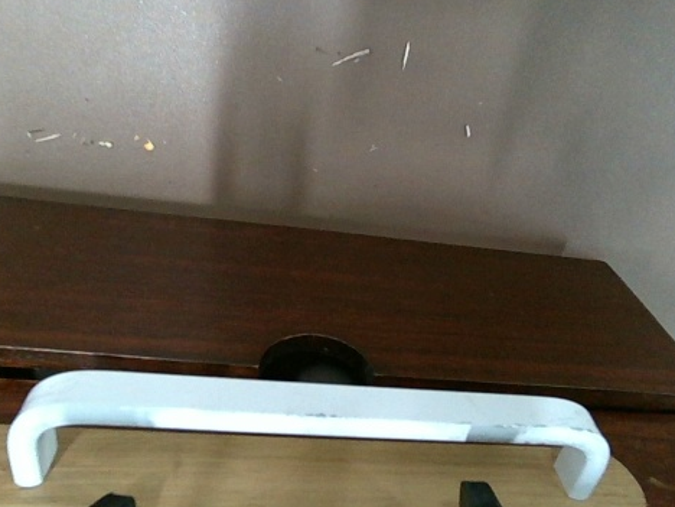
Which is at less depth: the point at <573, 33> or the white handle near <300, 416>?
The white handle near <300, 416>
More than 50 centimeters between the camera and the point at <32, 252>? (yes/no)
No
What's the depth to the point at <658, 159>? Roughly is fine.
Approximately 29 centimeters
How far apart are the white handle near <300, 416> and the point at <32, 252> in real space, point to point? Roughly is fine.
Approximately 15 centimeters
depth of the point at <322, 400>
Roughly is fine.
Approximately 15 centimeters
need distance the point at <411, 143> to the point at <573, 33>
Roughly is fine.
Approximately 8 centimeters
In this picture, how far from the camera is the point at <594, 159>? Roughly is fine.
Approximately 28 centimeters
Tell me how far into the scene the point at <515, 116> sits, measured from the camera. Roughly is fine.
Approximately 27 centimeters
